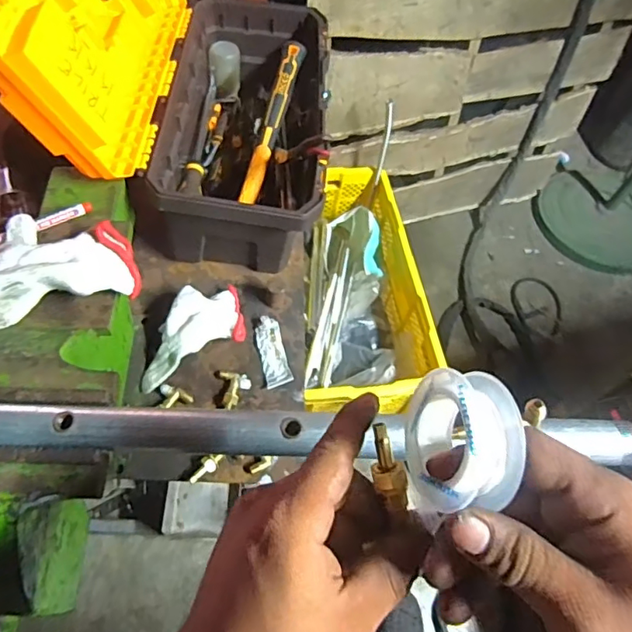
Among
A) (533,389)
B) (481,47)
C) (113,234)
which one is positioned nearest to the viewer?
(113,234)

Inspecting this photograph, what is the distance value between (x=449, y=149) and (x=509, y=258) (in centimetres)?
44.9

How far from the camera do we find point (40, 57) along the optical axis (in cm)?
47.4

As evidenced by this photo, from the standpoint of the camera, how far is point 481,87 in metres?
1.46

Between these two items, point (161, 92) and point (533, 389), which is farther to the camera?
point (533, 389)

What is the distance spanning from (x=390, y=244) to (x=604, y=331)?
0.80m

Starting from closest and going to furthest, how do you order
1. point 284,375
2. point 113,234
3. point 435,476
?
point 435,476 < point 113,234 < point 284,375

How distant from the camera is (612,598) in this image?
0.22m

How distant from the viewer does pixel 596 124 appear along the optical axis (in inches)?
81.78

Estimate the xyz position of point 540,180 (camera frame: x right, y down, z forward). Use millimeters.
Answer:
(781, -483, 1888)

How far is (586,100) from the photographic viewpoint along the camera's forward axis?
164.8cm

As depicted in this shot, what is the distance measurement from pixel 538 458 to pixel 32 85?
0.51 metres

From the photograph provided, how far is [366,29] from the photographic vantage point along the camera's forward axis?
120.7cm

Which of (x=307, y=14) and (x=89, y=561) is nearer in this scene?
(x=307, y=14)

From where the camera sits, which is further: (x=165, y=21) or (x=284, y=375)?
(x=165, y=21)

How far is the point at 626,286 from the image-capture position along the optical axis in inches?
73.59

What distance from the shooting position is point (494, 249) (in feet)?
6.02

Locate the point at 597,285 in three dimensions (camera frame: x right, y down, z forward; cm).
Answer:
(93.6, -11.3, 185.6)

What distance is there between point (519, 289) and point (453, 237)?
0.27 meters

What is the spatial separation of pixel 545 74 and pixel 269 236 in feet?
4.06

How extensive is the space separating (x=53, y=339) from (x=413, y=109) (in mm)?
1290

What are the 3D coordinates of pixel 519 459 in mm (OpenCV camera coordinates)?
(83, 58, 233)

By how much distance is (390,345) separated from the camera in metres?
1.42
